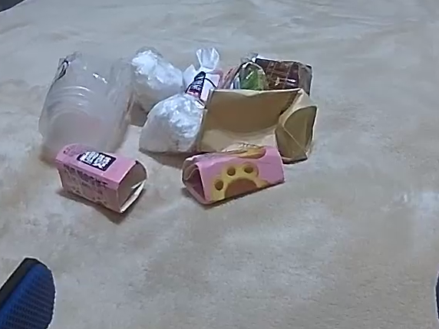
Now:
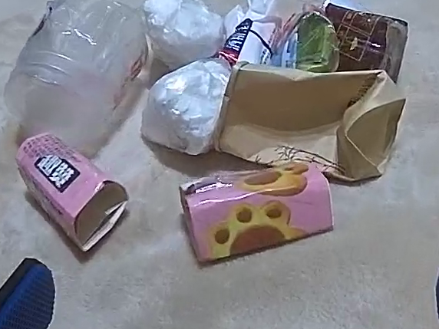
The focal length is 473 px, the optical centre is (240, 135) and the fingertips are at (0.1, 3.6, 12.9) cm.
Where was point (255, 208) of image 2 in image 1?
[237, 167]
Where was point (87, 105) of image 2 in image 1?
[103, 126]
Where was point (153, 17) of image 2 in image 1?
[140, 69]
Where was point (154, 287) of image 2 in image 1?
[175, 227]
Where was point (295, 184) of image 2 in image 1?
[258, 152]
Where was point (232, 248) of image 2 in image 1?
[225, 193]
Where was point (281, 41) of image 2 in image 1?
[227, 83]
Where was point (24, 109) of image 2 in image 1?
[48, 134]
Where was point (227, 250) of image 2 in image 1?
[222, 194]
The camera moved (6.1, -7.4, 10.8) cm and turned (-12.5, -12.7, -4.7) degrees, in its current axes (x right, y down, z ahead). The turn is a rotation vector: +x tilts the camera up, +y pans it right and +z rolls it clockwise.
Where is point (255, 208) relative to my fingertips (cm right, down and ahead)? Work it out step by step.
Same point in image 1: (237, 167)
Lens distortion: small
Corrected for the turn = (237, 167) rotated by (12.5, 12.7, 4.7) degrees = (346, 67)
Shift in y = 67 - 208 = -141 px
Pixels from centre = 67 - 135 = -68 px
Depth = (focal length × move down - pixels from centre × move ahead) / shift = (473 × (-7.4) - (-68) × 10.8) / (-141) = (-3500.2 - (-734.4)) / (-141) = -2765.8 / (-141) = 19.6 cm
Right of the camera = (x - centre x) × depth / focal length = (255 - 240) × 19.6 / 473 = 0.6 cm
Down from the camera = (y - centre y) × depth / focal length = (208 - 135) × 19.6 / 473 = 3.0 cm
Offset = (right, down, depth) - fingertips = (0.6, 3.0, 19.6) - (0.1, 3.6, 12.9) = (0.5, -0.6, 6.7) cm
Between the fingers? no
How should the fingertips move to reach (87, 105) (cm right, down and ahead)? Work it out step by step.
Same point in image 1: (103, 126)
Lens distortion: small
Corrected for the turn = (103, 126) rotated by (12.5, 12.7, 4.7) degrees = (215, 16)
Shift in x = 215 - 87 = 128 px
Pixels from centre = 215 - 240 = -25 px
Depth = (focal length × move right - pixels from centre × move ahead) / shift = (473 × 6.1 - (-25) × 10.8) / 128 = (2885.3 - (-270)) / 128 = 3155.3 / 128 = 24.7 cm
Right of the camera ≈ -8.3 cm
Down from the camera ≈ -1.6 cm
Offset = (right, down, depth) - fingertips = (-8.3, -1.6, 24.7) - (0.1, 3.6, 12.9) = (-8.4, -5.2, 11.8) cm
Between the fingers? no
